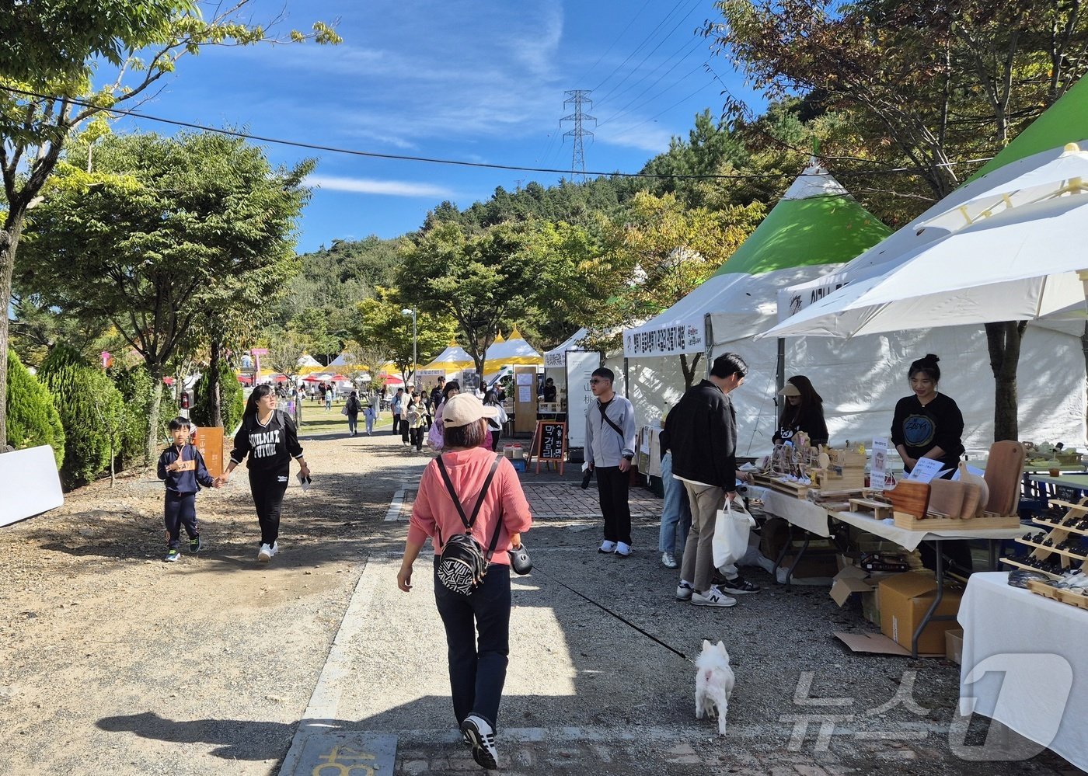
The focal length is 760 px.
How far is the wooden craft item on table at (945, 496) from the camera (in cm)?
442.6
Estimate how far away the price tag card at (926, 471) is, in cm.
486.3
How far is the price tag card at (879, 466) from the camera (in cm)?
536.7
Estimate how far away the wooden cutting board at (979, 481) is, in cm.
442.6
